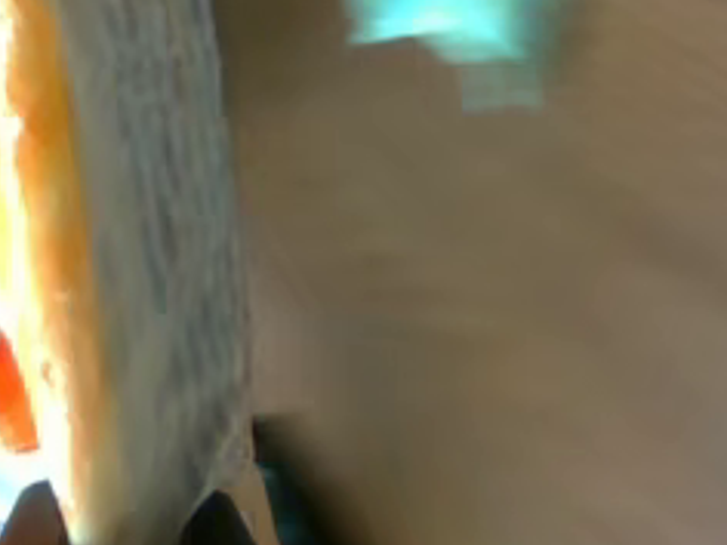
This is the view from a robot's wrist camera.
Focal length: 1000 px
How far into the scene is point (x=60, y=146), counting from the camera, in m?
Roughly 0.072 m.
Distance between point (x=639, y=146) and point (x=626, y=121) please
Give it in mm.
8 mm
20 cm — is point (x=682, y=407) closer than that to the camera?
no
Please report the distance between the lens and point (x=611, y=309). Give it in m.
It's 0.314 m away.
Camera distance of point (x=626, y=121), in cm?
Around 28.6 cm.
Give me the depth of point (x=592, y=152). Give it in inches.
11.9 in or so.
